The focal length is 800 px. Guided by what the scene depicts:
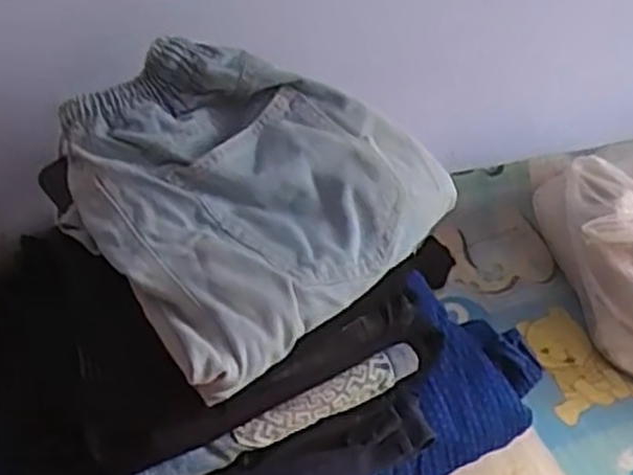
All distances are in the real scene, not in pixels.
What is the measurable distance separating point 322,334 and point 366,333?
5.4 cm

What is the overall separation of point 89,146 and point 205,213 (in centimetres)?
11.6

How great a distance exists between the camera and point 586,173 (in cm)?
100.6

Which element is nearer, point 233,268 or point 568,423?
point 233,268

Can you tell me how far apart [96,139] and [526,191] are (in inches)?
28.34

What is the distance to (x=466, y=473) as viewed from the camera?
32.63 inches

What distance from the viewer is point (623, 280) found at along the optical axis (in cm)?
92.6

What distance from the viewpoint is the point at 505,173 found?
3.811 feet

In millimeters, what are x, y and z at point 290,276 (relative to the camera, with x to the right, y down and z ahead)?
(-18, 27, 549)

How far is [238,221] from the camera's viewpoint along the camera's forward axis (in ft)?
1.963

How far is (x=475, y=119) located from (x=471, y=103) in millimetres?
56

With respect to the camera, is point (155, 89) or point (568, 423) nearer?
point (155, 89)

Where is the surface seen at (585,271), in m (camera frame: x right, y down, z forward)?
(0.333, 0.042, 0.981)

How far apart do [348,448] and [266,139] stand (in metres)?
0.288

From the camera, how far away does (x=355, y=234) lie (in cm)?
60.0

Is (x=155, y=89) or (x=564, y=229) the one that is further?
(x=564, y=229)

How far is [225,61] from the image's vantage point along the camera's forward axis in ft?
2.138

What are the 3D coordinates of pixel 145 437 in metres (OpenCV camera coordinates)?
(-0.126, 0.148, 0.591)

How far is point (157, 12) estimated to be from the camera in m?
0.585

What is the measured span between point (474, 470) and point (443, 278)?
1.106 ft

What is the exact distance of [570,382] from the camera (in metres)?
0.963

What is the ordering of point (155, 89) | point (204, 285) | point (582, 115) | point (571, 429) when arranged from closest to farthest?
point (204, 285) → point (155, 89) → point (571, 429) → point (582, 115)

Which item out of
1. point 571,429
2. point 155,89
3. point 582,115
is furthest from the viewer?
point 582,115
